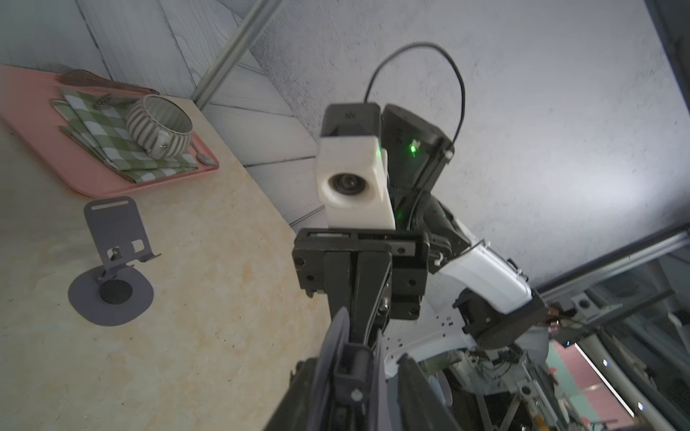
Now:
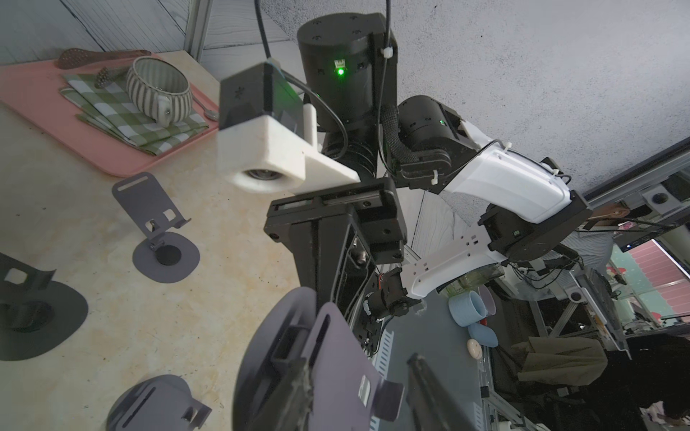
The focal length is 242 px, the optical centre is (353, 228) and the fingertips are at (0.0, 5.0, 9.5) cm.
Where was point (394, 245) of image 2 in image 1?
[412, 299]
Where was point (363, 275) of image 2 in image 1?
[381, 324]
